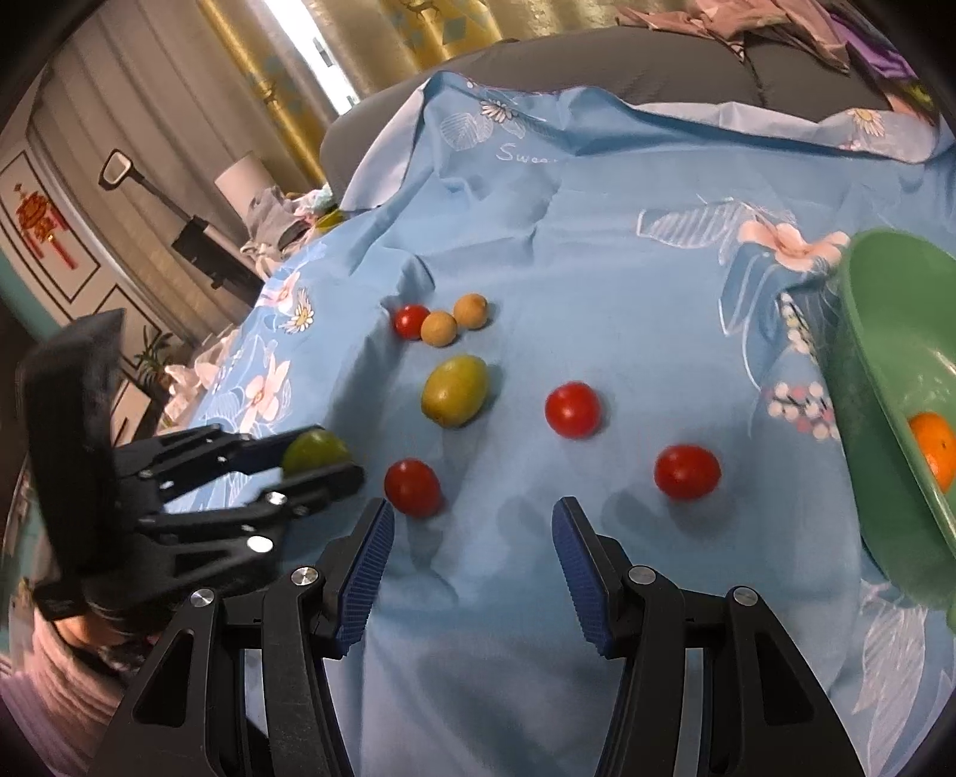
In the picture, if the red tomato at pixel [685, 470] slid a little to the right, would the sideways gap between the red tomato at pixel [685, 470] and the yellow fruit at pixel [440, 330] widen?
yes
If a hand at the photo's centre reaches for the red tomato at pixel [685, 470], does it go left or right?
right
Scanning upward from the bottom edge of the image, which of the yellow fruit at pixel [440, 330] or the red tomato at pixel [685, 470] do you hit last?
the yellow fruit
